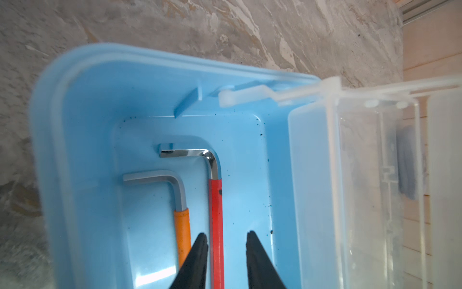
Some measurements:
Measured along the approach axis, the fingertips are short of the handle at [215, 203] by 2 inches.
